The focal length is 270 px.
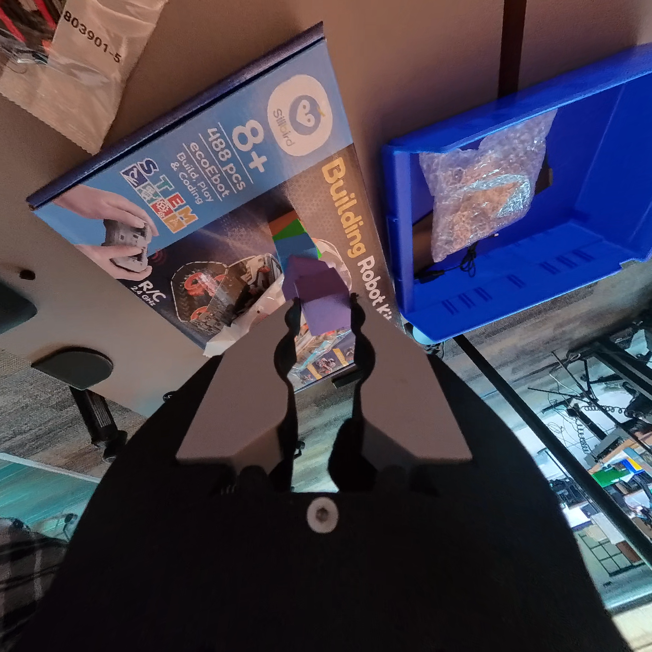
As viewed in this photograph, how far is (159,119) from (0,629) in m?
0.380

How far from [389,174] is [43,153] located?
27.7 cm

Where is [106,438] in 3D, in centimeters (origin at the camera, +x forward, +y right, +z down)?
(37.9, -30.4, 15.6)

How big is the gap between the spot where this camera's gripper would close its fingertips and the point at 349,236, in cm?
13.0

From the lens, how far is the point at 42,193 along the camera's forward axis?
18.1 cm

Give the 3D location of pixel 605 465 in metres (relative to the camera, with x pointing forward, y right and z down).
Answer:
(2.473, 2.532, 1.260)

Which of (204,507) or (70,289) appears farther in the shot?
(70,289)

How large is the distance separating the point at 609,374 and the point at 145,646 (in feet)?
12.921

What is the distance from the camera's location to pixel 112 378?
1.208 ft

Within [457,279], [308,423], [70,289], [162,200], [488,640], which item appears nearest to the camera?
[488,640]

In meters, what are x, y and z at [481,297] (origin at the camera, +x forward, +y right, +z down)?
(0.352, 0.199, -0.036)

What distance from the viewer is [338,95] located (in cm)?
18.9

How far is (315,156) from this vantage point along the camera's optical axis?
209mm

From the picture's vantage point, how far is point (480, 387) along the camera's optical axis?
2.344m

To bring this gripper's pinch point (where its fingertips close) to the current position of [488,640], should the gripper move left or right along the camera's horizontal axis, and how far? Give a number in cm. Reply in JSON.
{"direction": "right", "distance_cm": 2.2}

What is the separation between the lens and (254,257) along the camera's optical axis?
24.7cm

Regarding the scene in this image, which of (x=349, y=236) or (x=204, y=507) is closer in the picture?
(x=204, y=507)

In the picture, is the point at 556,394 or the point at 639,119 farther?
the point at 556,394

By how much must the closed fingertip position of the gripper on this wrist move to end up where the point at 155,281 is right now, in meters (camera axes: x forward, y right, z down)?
(0.085, -0.149, -0.024)

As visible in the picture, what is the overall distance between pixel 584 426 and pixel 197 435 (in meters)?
3.732

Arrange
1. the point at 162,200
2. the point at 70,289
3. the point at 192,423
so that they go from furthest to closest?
the point at 70,289, the point at 162,200, the point at 192,423

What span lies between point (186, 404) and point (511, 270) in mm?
418

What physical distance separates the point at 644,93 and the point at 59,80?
0.510 metres

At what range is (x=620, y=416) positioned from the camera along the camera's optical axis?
85.96 inches

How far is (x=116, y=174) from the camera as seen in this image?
0.604 feet

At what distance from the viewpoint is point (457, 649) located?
0.036 metres

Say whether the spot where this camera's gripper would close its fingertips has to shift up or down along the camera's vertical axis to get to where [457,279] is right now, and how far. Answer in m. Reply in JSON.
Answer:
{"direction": "up", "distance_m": 0.049}
